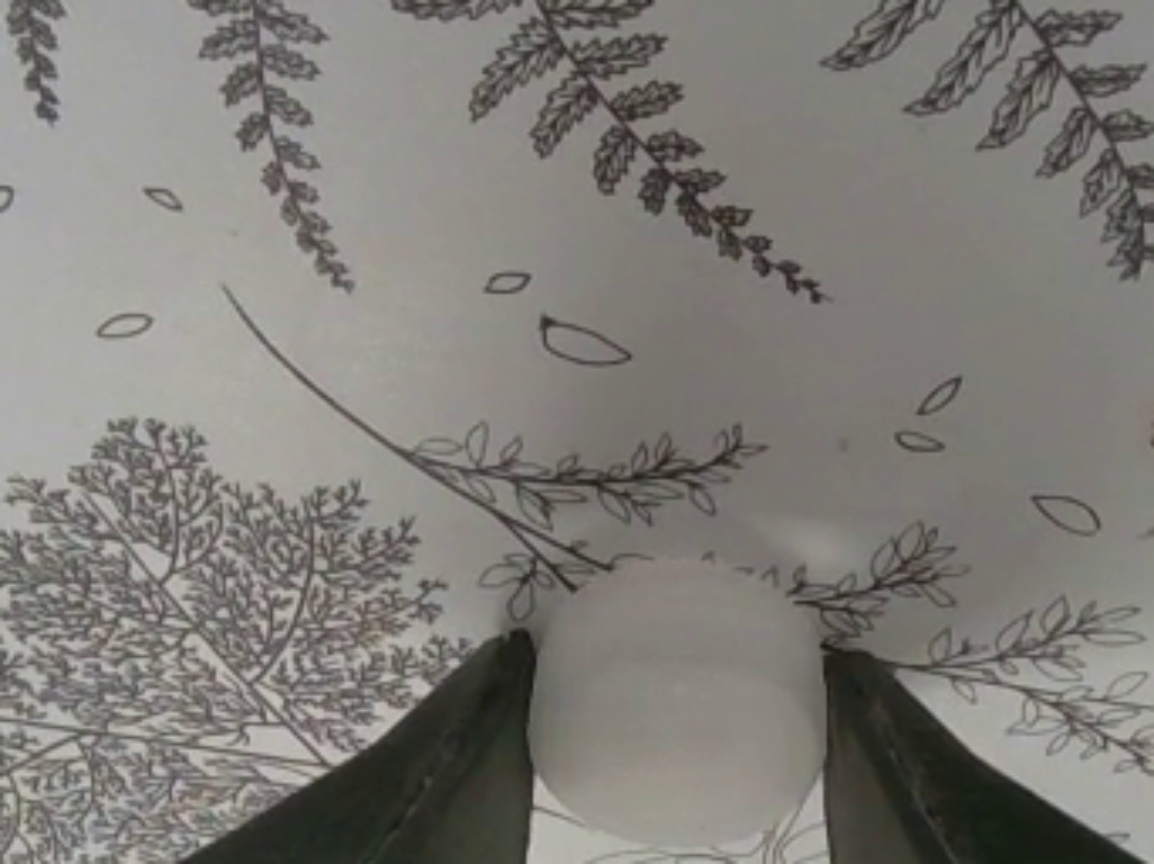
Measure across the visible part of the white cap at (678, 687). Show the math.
True size ≈ 3.0 cm
Opposite edges: (678, 561), (678, 848)
Size in the image = 848 - 561 = 287 px
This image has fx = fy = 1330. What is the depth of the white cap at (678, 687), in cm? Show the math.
Depth = focal length * true size / size in the image = 1330 * 3.0 / 287 = 13.9 cm
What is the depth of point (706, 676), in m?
0.135
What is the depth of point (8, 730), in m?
0.160
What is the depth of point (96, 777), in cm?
16.5
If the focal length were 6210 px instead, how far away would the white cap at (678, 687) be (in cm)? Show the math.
Depth = focal length * true size / size in the image = 6210 * 3.0 / 287 = 64.9 cm
